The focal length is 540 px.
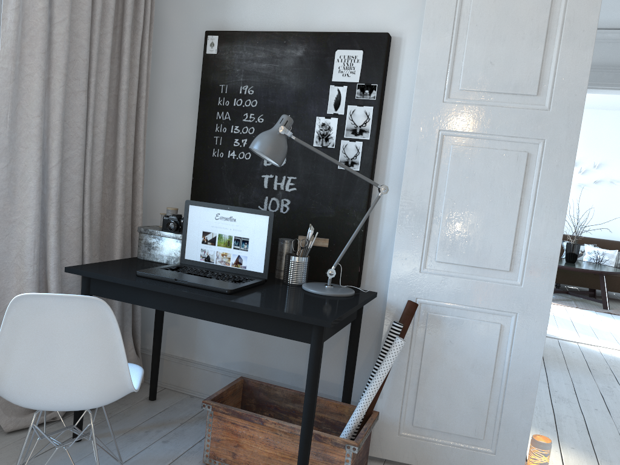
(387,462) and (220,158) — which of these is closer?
(387,462)

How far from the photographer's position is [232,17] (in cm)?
271

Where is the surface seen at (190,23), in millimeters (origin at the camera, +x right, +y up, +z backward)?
(-624, 1139, -2799)

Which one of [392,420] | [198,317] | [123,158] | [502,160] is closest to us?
[198,317]

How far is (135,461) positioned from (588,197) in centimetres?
821

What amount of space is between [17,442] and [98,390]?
0.89 metres

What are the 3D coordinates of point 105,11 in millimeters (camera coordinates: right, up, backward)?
(-952, 1074, -2494)

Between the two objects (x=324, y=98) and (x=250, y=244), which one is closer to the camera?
(x=250, y=244)

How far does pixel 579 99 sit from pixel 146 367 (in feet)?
8.27

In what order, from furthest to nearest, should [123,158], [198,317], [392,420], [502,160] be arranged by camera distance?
[123,158]
[392,420]
[502,160]
[198,317]

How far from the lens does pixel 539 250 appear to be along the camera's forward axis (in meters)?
2.20

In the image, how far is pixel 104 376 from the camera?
167 centimetres

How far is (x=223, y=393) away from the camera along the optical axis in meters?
2.31

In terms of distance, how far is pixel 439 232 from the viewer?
7.45ft

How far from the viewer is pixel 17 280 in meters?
2.25

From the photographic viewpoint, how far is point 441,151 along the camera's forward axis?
2.25 metres

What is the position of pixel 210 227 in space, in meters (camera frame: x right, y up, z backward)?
(-0.44, 0.06, -2.40)

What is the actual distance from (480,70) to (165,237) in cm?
156

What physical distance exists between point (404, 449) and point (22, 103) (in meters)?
2.18

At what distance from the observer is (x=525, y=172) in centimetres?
219

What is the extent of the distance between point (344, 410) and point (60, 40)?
1.95 meters

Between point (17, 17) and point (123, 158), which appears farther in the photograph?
point (123, 158)

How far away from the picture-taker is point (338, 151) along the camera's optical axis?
250cm
